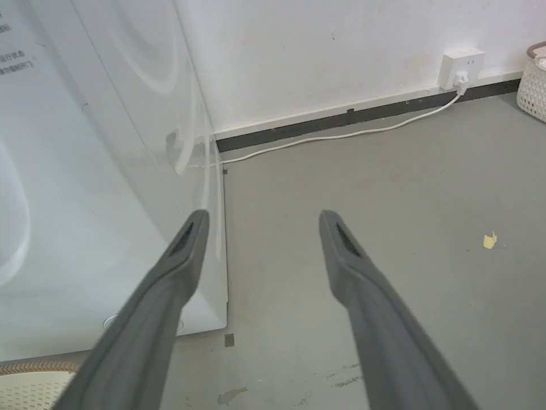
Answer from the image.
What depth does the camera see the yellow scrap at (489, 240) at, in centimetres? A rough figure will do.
53
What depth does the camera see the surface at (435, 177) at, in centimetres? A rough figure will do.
65
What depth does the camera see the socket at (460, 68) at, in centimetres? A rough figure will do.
74
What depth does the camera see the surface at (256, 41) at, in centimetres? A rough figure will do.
63
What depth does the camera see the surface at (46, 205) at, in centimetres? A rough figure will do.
22
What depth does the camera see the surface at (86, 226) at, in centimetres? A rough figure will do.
24
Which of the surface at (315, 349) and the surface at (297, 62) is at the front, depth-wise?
surface at (315, 349)
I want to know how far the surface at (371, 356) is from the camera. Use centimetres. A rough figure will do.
7
